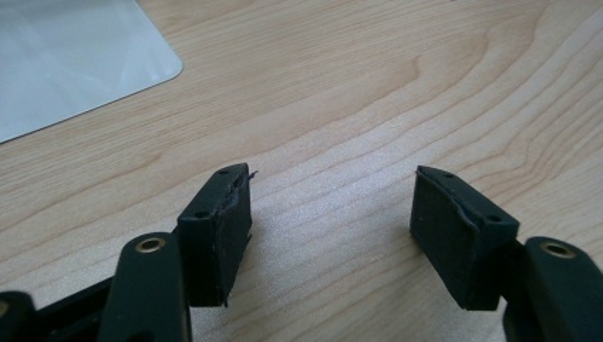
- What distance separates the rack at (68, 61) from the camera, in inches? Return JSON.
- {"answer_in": 6.0}
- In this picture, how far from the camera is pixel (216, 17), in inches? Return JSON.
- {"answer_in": 7.0}
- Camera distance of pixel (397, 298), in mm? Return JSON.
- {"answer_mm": 94}
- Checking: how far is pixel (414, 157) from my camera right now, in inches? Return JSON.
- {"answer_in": 5.0}
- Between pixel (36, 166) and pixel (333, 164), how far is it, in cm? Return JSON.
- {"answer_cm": 11.5}
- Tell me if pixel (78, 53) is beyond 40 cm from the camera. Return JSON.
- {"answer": false}
